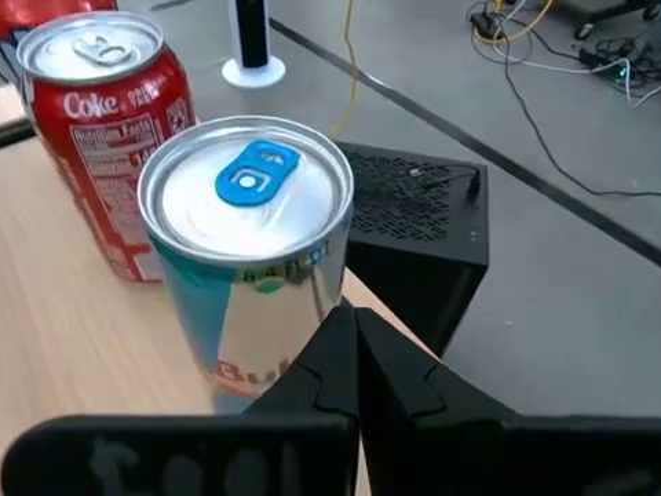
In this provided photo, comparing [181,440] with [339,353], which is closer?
[181,440]

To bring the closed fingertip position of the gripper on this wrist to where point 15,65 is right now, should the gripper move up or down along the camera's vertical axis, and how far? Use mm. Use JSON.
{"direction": "up", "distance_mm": 115}

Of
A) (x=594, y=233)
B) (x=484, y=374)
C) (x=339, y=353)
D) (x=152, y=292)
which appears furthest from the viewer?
(x=594, y=233)

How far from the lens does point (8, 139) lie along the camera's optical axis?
0.367 metres

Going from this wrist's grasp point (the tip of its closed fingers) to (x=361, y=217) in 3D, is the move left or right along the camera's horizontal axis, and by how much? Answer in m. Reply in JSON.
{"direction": "right", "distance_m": 0.044}

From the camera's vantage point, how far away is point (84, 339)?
0.733ft

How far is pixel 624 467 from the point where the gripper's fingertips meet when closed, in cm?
7.6

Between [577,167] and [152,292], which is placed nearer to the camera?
[152,292]

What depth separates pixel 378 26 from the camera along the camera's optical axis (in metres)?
2.454

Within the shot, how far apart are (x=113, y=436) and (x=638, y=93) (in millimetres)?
2642

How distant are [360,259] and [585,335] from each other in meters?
0.904

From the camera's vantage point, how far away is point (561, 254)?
1473 millimetres

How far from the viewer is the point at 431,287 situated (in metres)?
0.744

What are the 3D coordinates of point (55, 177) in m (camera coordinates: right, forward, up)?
(-0.187, 0.296, 0.048)

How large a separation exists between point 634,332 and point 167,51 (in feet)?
4.858

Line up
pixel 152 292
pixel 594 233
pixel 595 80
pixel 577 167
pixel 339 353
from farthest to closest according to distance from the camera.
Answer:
1. pixel 595 80
2. pixel 577 167
3. pixel 594 233
4. pixel 152 292
5. pixel 339 353

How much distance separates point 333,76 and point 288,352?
2.154 meters

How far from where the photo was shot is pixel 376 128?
1868 mm

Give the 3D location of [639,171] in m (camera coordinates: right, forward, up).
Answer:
(1.184, 1.752, 0.293)

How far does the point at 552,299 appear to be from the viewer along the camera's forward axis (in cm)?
135.5

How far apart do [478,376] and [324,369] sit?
4.019 ft

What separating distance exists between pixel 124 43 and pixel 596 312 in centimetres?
146.8

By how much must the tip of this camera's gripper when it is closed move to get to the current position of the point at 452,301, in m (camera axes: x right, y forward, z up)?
(0.197, 0.649, -0.070)

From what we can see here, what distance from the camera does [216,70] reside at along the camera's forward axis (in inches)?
82.49

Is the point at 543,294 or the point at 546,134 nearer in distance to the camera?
the point at 543,294

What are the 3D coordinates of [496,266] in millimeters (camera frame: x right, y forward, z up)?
(521, 1429, -59)

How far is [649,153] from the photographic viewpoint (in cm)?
182.9
